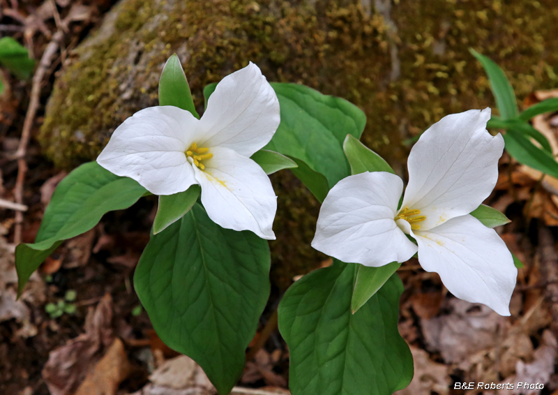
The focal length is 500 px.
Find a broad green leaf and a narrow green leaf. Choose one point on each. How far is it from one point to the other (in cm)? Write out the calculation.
Broad green leaf: at (312, 128), depth ≈ 25.8 cm
Narrow green leaf: at (75, 212), depth ≈ 24.9 cm
Gap in the image plane ≈ 12.5 cm
Depth gap = 25.8 - 24.9 = 0.9 cm
Total distance = √(gap in the image plane² + depth gap²) = √(12.5² + 0.9²) = 12.5 cm
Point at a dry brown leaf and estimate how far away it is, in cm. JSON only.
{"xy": [462, 330], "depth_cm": 32.8}
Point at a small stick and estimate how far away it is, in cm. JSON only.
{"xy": [28, 125], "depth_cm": 36.4}
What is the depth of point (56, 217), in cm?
25.1
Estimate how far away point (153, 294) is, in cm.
23.5
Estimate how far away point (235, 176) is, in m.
0.22
